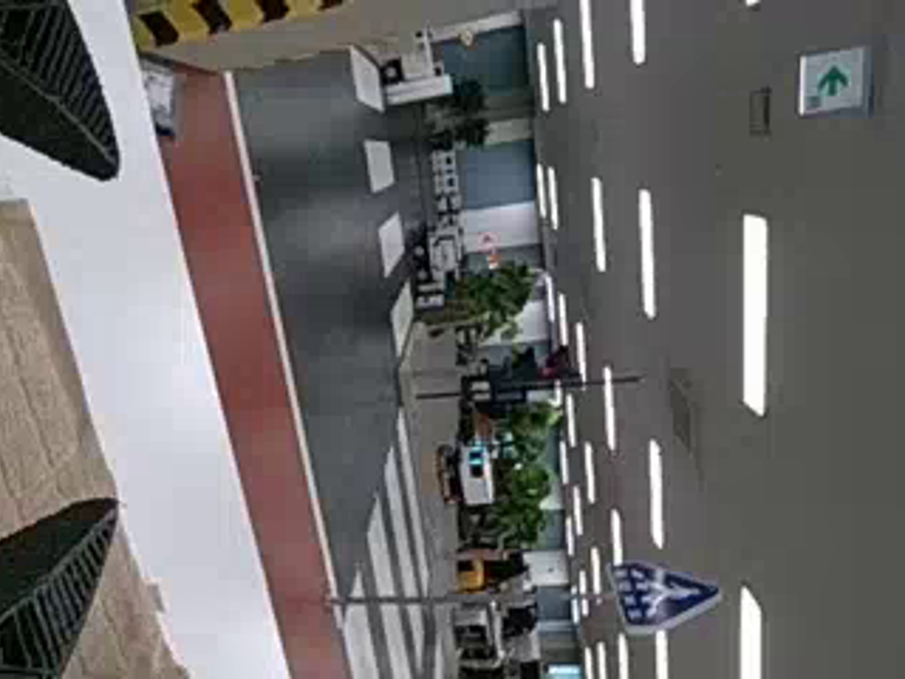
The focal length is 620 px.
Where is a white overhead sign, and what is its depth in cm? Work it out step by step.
Pixel: (810, 72)
Endpoints: (830, 52), (836, 111)
Apparent span = √((836 - 830)² + (111 - 52)²) = 59 px
True span ≈ 23.5 cm
Distance = focal length × true span / apparent span = 620 × 23.5 / 59 = 246.9 cm
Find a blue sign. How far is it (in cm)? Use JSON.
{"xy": [660, 598], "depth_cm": 300.3}
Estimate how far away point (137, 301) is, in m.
0.449
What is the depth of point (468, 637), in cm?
797.9
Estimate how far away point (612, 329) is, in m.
8.370
